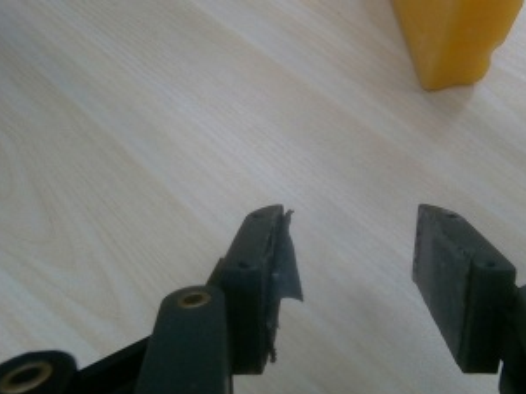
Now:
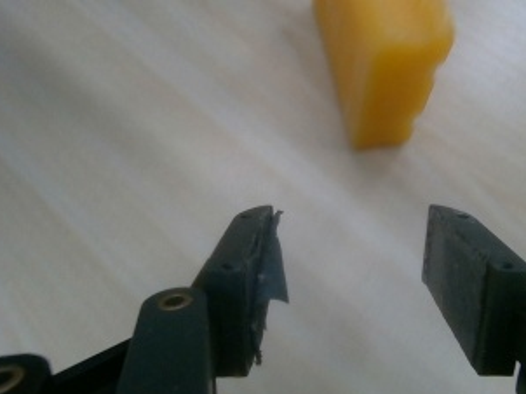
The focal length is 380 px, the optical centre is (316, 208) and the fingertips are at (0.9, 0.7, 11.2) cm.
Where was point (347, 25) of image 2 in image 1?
out of view
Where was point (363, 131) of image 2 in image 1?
[437, 71]
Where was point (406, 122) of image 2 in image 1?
[484, 57]
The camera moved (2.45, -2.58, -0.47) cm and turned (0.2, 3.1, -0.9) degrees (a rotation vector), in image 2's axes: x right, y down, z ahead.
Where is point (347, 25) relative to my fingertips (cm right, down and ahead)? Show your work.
Same point in image 1: out of view, so can't triangulate
Depth by eye ≈ 15.4 cm
Right of the camera = (x - centre x) · depth / focal length = (347 - 316) · 15.4 / 380 = 1.3 cm
Down from the camera = (y - centre y) · depth / focal length = (25 - 208) · 15.4 / 380 = -7.4 cm
From the fingertips = (right, down, depth) - fingertips = (1.3, -7.4, 15.4) - (0.9, 0.7, 11.2) = (0.4, -8.1, 4.2) cm
Would closing now pinch that exact spot? no
